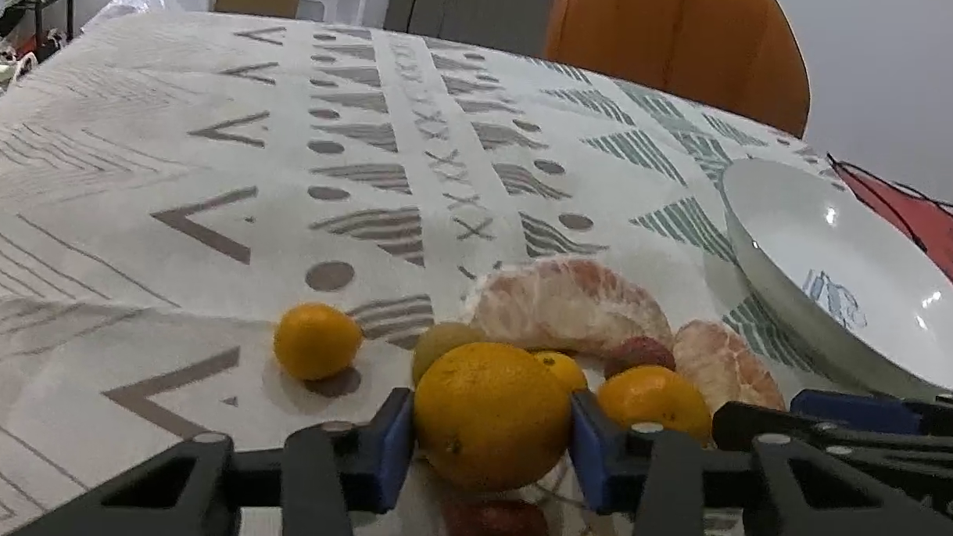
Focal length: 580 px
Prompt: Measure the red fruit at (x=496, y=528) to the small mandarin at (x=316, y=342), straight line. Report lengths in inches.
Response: approx. 3.1 in

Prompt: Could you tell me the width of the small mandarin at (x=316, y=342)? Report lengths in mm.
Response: approx. 27 mm

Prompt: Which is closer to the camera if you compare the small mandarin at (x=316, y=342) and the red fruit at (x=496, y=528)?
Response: the red fruit

